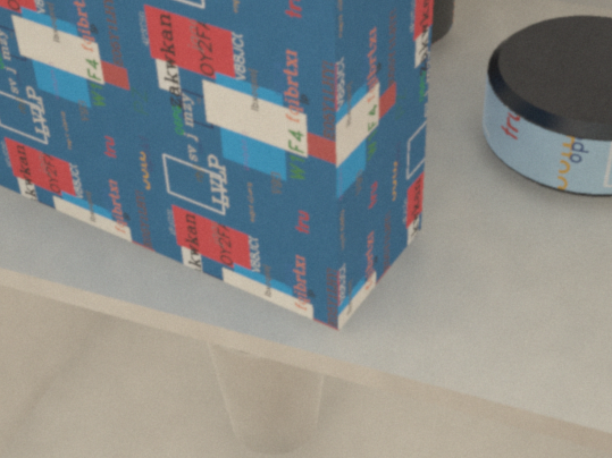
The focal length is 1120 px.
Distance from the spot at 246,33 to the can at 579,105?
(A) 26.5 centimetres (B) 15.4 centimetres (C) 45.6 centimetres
(B)
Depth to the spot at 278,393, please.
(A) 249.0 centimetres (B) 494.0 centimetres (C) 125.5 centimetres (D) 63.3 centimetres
(D)
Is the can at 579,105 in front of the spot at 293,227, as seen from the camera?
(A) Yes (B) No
(B)
